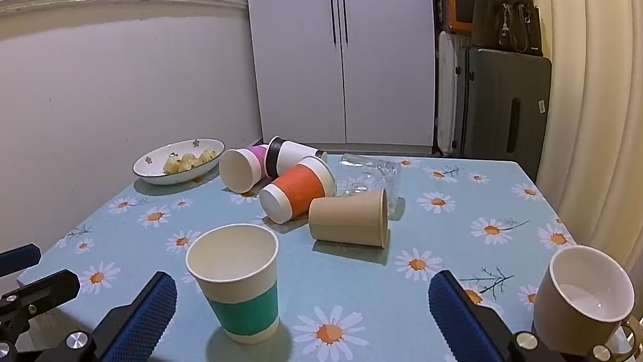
1. To grab the teal-and-white paper cup seen at <231, 261> from the side while staying clear of the tan cup seen at <356, 219>, approach from its right or left side, camera's view?
left
2. If the picture were gradually cropped from its left side, which of the teal-and-white paper cup seen at <231, 261> or the tan cup seen at <356, 219> would survive longer?
the tan cup
